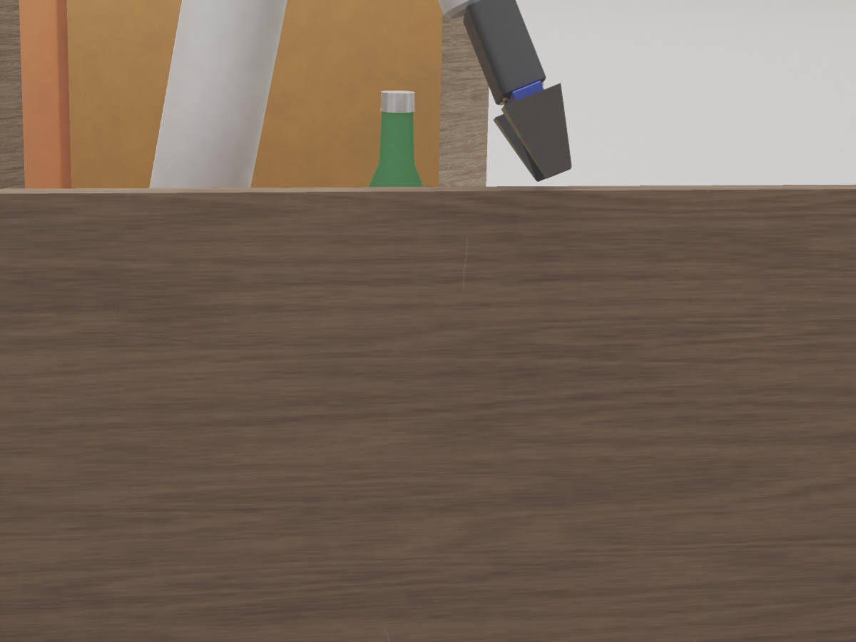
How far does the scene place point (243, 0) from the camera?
3.584ft

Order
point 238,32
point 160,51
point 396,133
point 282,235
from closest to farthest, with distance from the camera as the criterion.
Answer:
point 282,235 < point 238,32 < point 396,133 < point 160,51

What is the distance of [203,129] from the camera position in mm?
1123

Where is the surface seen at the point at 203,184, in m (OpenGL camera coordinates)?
(-0.153, 0.093, -1.137)

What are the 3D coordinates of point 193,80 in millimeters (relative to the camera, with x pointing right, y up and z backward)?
(-157, 161, -1115)

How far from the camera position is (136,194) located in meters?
0.963

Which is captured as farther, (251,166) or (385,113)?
(385,113)

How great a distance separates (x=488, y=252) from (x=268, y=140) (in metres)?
1.973

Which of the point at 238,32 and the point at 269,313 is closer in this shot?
the point at 269,313

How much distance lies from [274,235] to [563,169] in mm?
174

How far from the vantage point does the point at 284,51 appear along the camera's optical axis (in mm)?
2910

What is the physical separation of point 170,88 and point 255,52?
6.6 cm

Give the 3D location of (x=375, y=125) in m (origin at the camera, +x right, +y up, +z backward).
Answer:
(-0.094, 0.350, -2.969)

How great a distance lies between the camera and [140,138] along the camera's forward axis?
9.500 feet

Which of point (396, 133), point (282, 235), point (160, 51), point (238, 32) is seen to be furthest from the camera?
point (160, 51)

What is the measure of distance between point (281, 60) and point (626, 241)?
77.42 inches

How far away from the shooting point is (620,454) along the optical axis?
41.59 inches

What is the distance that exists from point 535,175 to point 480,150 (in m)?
5.974

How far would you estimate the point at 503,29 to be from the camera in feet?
3.124

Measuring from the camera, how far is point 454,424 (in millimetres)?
1031

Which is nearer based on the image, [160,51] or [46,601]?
[46,601]

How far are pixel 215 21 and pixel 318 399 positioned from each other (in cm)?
27.0

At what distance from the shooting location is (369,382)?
101.5 cm
